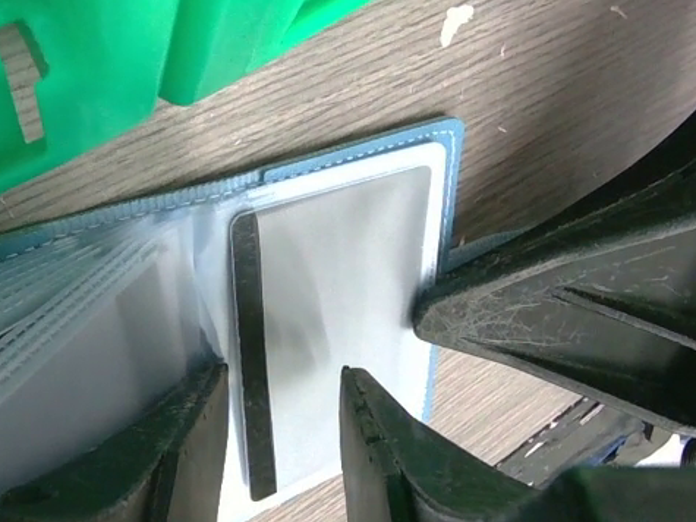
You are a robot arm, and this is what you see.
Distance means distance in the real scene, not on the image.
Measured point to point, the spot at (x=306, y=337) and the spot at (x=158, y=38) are 10.4 cm apart.
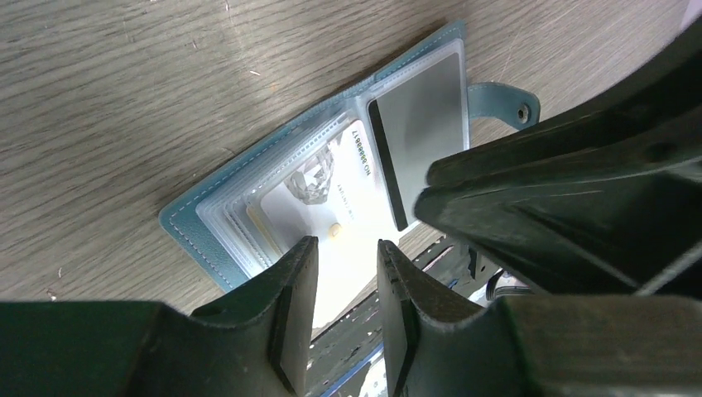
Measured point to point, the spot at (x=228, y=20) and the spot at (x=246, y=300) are 8.6 cm apart.
